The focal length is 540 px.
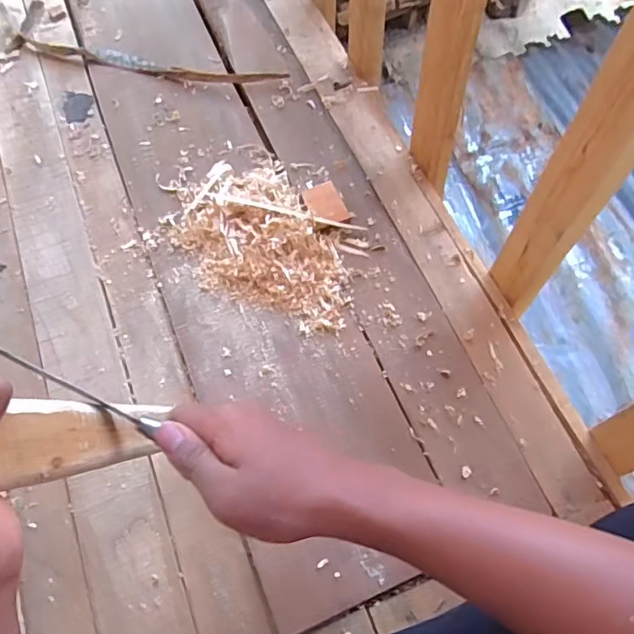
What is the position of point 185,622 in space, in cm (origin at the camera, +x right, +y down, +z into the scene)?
(-12.2, 28.4, 48.8)

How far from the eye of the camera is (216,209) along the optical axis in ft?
2.175

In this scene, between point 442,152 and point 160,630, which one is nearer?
point 160,630

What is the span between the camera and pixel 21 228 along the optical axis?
69.0 centimetres

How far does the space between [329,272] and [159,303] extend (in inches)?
8.05

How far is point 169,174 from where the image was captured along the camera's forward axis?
2.350 ft

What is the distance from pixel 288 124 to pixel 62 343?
16.29 inches

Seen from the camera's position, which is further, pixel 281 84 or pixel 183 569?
pixel 281 84

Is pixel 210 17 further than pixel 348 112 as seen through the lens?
Yes

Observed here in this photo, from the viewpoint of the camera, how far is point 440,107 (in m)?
0.635

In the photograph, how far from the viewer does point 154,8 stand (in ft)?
2.879

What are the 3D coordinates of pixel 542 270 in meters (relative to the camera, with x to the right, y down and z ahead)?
(0.231, -0.047, 0.574)

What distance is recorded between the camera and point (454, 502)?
0.999 ft

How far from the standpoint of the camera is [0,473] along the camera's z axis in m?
0.232

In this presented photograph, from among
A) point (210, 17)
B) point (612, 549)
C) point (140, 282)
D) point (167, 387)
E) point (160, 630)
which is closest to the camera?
point (612, 549)

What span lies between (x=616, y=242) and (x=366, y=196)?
76.8cm

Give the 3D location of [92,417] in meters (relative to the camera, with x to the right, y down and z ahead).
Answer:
(-0.133, 0.059, 0.313)

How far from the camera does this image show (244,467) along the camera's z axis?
306mm

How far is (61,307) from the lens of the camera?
637 mm

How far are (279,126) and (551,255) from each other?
403 millimetres

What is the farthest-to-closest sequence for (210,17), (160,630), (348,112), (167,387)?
(210,17)
(348,112)
(167,387)
(160,630)

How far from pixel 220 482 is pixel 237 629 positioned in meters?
0.269

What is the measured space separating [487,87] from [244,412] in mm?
1236
